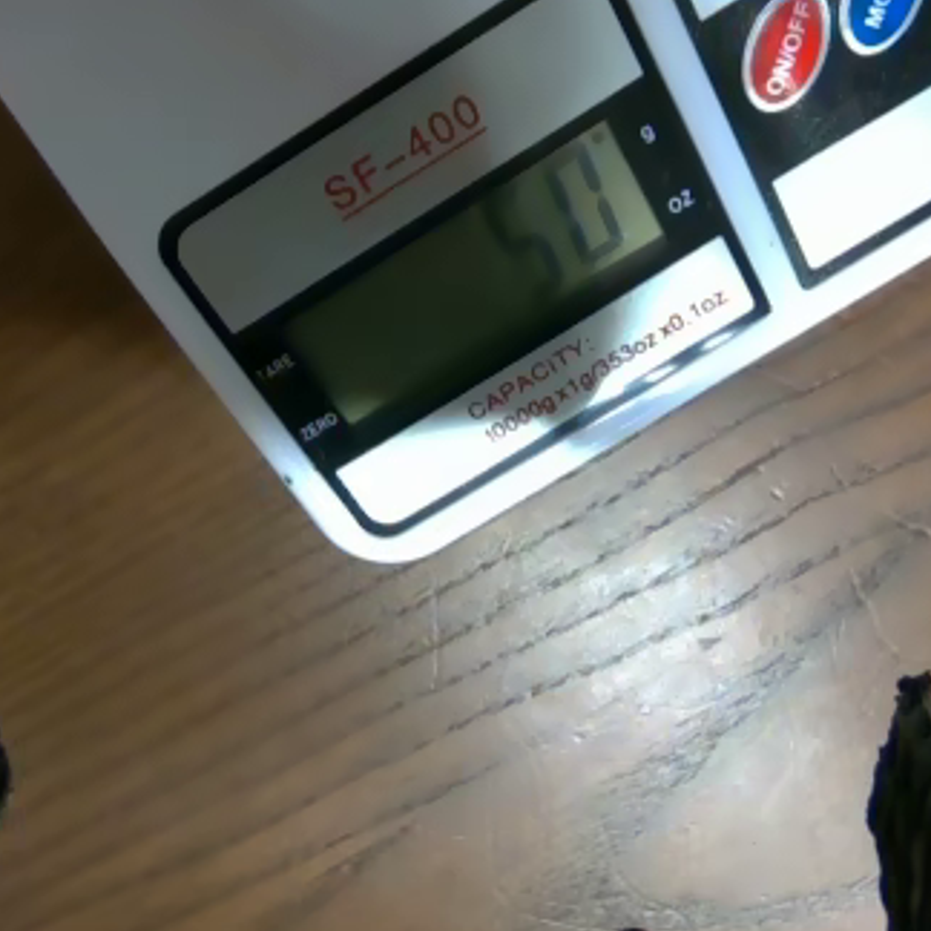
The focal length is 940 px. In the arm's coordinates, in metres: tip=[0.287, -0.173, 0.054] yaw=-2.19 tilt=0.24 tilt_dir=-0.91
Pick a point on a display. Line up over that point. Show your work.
Display: pixel (443, 308)
Going straight down, the gripper lands at: (416, 572)
Error right in the image ≈ 0.003 m
Error up in the image ≈ 0.040 m
Image right, in the arm's axes = (cos(yaw), sin(yaw)) = (cos(-2.19), sin(-2.19)) = (-0.580, -0.814)
Image up, in the arm's axes = (-sin(yaw), cos(yaw)) = (0.814, -0.580)
Move = error right × image right + error up × image up = 0.003 × (-0.580, -0.814) + 0.040 × (0.814, -0.580) = (0.031, -0.026) m
Target = tip + move = (0.287, -0.173) + (0.031, -0.026) = (0.318, -0.199) m
Length of the move = √(0.031² + (-0.026)²) = 0.040 m
Lined up to begin with (within 0.02 m)? 0.040 ≥ 0.02, so no
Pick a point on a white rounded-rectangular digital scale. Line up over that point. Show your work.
White rounded-rectangular digital scale: pixel (492, 159)
Going straight down, the gripper lands at: (416, 572)
Error right in the image ≈ 0.009 m
Error up in the image ≈ 0.061 m
Image right, in the arm's axes = (cos(yaw), sin(yaw)) = (cos(-2.19), sin(-2.19)) = (-0.580, -0.814)
Image up, in the arm's axes = (-sin(yaw), cos(yaw)) = (0.814, -0.580)
Move = error right × image right + error up × image up = 0.009 × (-0.580, -0.814) + 0.061 × (0.814, -0.580) = (0.044, -0.043) m
Target = tip + move = (0.287, -0.173) + (0.044, -0.043) = (0.331, -0.216) m
Length of the move = √(0.044² + (-0.043)²) = 0.062 m
Lined up to begin with (within 0.02 m)? 0.062 ≥ 0.02, so no
